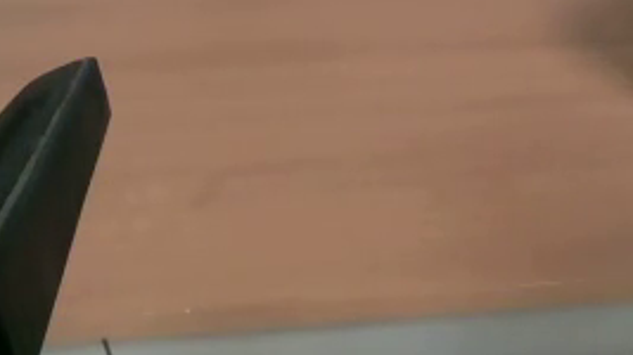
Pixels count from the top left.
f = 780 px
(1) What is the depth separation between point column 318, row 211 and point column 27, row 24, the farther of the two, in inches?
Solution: 7.9
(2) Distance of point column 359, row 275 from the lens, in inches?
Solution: 16.1
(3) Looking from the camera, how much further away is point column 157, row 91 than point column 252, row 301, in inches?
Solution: 6.2
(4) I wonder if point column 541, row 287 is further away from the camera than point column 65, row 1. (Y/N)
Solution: N.
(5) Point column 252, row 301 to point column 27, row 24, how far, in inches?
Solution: 15.0
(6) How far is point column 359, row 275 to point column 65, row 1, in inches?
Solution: 16.6
